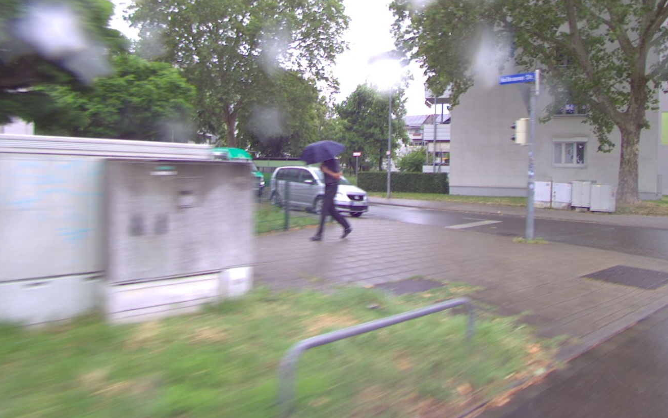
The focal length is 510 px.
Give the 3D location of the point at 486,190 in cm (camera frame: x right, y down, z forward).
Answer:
(890, -109, 2985)

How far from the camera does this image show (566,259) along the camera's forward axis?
352 inches

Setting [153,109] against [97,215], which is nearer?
[97,215]

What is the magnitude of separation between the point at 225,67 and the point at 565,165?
75.9 feet

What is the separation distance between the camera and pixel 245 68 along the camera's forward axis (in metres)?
34.7

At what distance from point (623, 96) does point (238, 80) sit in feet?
76.8

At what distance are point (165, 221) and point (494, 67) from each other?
28.0m

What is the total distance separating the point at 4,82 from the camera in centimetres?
808

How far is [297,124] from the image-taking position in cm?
4777

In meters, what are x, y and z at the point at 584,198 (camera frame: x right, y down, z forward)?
(9.66, -0.40, 19.92)

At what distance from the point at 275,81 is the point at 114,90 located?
20.4 metres

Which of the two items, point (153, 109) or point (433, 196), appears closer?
point (153, 109)

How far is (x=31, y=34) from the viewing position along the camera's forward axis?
288 inches

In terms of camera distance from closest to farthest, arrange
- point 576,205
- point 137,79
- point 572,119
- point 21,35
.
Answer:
point 21,35, point 137,79, point 576,205, point 572,119

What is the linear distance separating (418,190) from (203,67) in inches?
663

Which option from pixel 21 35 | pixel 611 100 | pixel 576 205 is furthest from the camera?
pixel 611 100

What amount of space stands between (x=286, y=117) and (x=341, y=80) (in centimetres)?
886

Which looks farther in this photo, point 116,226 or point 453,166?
point 453,166

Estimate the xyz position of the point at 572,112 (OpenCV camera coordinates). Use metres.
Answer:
(13.13, -5.14, 28.09)

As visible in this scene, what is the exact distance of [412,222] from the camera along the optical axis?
1518 cm

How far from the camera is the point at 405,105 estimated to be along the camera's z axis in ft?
226

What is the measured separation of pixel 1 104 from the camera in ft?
26.1

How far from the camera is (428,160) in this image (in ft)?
127
